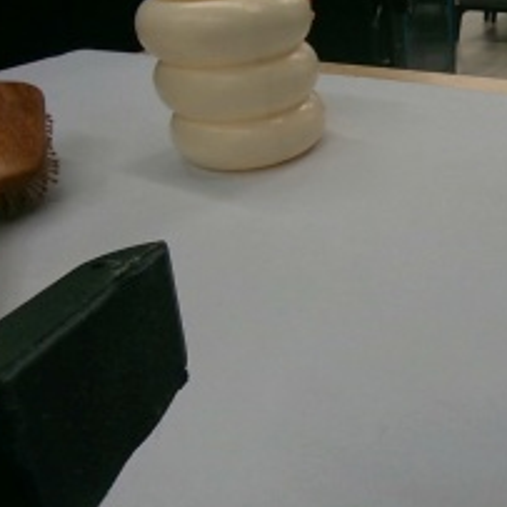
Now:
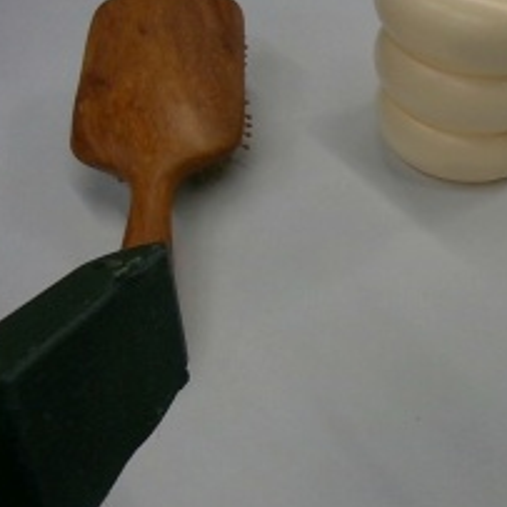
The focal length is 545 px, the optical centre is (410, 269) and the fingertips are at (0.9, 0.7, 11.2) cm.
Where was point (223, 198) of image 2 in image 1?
[34, 223]
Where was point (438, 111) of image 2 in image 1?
[212, 104]
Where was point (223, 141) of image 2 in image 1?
[25, 164]
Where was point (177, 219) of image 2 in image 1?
out of view
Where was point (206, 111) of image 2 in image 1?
[6, 147]
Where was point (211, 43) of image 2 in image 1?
[10, 108]
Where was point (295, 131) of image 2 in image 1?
[105, 173]
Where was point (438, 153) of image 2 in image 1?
[228, 147]
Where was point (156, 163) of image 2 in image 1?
out of view
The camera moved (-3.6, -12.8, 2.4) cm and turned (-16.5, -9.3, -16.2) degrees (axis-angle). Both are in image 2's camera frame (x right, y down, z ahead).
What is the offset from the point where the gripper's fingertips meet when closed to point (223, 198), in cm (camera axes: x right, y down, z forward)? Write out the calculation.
Same point in image 1: (34, 223)
Lens distortion: small
Without the rotation = (34, 223) rotated by (16.5, 9.3, 16.2) degrees = (173, -24)
Parallax in y = -24 − 198 = -222 px
Pixels from centre = -24 − 269 = -293 px
Depth = (focal length × move down − pixels from centre × move ahead) / parallax = (545 × (-12.8) − (-293) × 2.4) / (-222) = (-6976 − (-703.2)) / (-222) = -6272.8 / (-222) = 28.3 cm
Right of the camera = (x − centre x) × depth / focal length = (223 − 410) × 28.3 / 545 = -9.7 cm
Down from the camera = (y − centre y) × depth / focal length = (198 − 269) × 28.3 / 545 = -3.7 cm
Offset = (right, down, depth) − fingertips = (-9.7, -3.7, 28.3) − (0.9, 0.7, 11.2) = (-10.6, -4.4, 17.1) cm
Is that point where the fingertips would close? no
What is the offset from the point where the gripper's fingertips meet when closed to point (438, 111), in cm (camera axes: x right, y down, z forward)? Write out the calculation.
Same point in image 1: (212, 104)
Lens distortion: small
Without the rotation = (212, 104) rotated by (16.5, 9.3, 16.2) degrees = (367, -121)
Parallax in y = -121 − 111 = -232 px
Pixels from centre = -121 − 269 = -390 px
Depth = (focal length × move down − pixels from centre × move ahead) / parallax = (545 × (-12.8) − (-390) × 2.4) / (-232) = (-6976 − (-936)) / (-232) = -6040 / (-232) = 26.0 cm
Right of the camera = (x − centre x) × depth / focal length = (438 − 410) × 26.0 / 545 = 1.3 cm
Down from the camera = (y − centre y) × depth / focal length = (111 − 269) × 26.0 / 545 = -7.5 cm
Offset = (right, down, depth) − fingertips = (1.3, -7.5, 26.0) − (0.9, 0.7, 11.2) = (0.4, -8.2, 14.8) cm
Is that point where the fingertips would close? no
